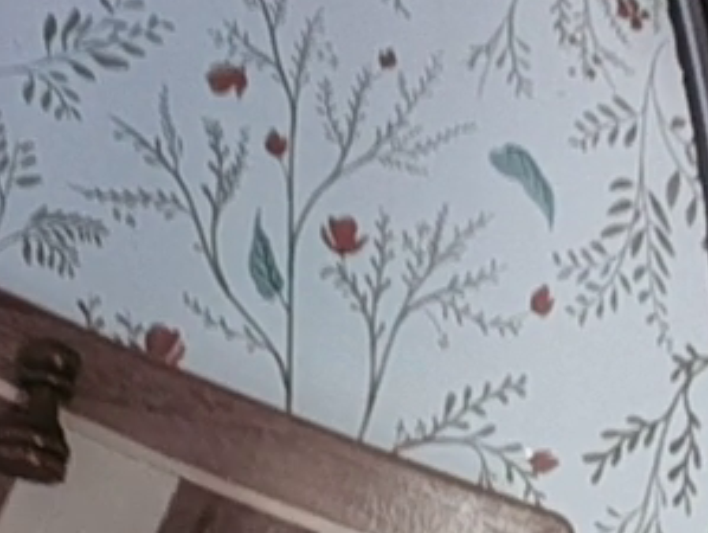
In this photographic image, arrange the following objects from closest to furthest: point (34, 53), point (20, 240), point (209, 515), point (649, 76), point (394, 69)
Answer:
point (209, 515) < point (20, 240) < point (34, 53) < point (394, 69) < point (649, 76)

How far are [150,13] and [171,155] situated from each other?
51mm

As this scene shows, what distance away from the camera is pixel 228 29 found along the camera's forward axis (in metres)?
0.23

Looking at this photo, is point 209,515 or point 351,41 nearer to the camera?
point 209,515

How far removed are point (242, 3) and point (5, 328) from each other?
128 millimetres

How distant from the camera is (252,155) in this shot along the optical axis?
0.21m

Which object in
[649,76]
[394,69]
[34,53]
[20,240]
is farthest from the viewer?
[649,76]

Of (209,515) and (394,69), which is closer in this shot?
(209,515)

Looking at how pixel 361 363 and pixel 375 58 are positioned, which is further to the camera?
pixel 375 58

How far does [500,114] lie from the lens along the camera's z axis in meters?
0.24

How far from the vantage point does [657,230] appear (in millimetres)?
234

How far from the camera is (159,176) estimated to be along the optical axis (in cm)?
20.7

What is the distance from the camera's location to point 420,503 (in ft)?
0.54

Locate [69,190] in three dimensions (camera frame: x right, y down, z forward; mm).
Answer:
(-74, -20, 201)

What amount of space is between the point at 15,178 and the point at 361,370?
0.337ft

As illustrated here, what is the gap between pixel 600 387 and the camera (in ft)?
0.69

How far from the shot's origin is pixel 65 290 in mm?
190

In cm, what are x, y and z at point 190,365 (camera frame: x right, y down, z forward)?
(-3.9, 2.4, 18.9)

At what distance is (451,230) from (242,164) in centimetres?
5.9

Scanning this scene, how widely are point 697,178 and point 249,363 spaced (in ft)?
0.51

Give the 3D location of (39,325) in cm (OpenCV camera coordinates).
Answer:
(-6.6, 1.3, 16.0)

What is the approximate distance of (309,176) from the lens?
21.6cm
